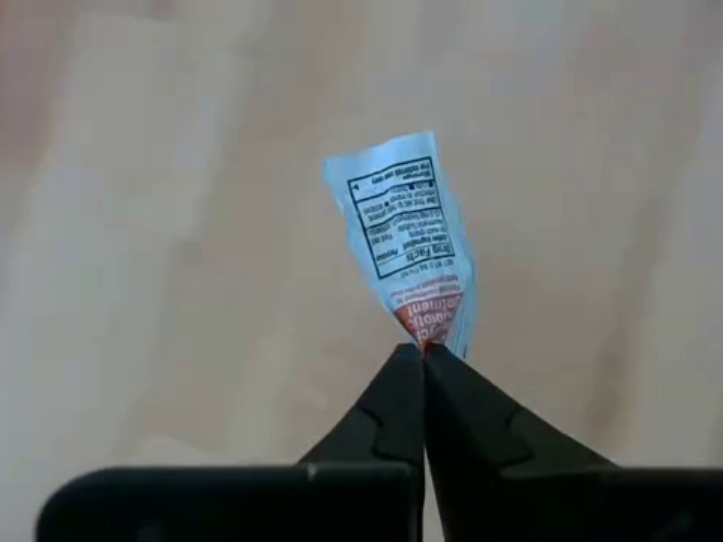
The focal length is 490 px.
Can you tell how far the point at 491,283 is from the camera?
0.194 m.
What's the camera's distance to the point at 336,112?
0.213 m.
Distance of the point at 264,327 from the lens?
0.215 m.
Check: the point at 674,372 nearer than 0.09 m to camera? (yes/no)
No.
